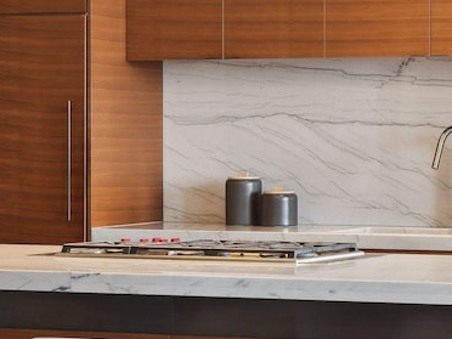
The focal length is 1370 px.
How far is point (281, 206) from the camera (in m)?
6.21
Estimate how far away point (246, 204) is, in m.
6.26
